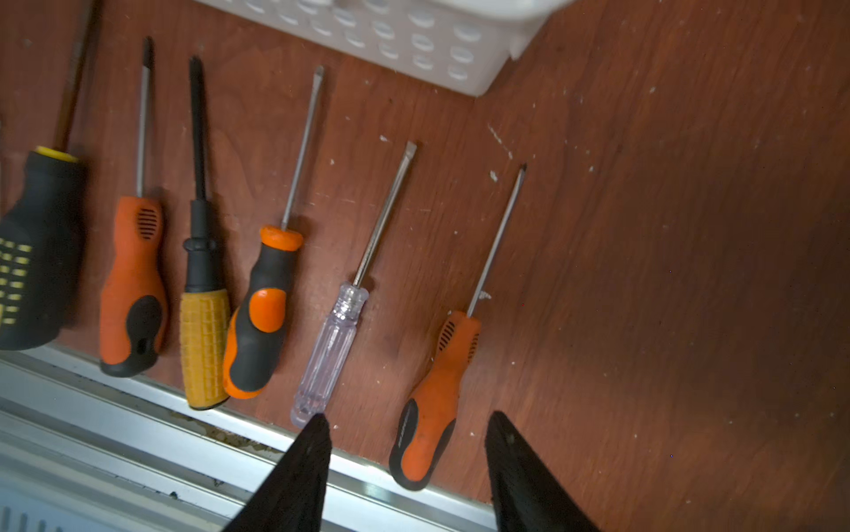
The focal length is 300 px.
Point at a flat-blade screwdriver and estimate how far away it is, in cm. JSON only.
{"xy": [334, 340], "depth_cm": 14.8}
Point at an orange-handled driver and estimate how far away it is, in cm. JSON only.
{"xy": [134, 307], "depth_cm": 14.3}
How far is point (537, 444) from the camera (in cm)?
16.2
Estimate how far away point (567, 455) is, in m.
0.16
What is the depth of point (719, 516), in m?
0.16
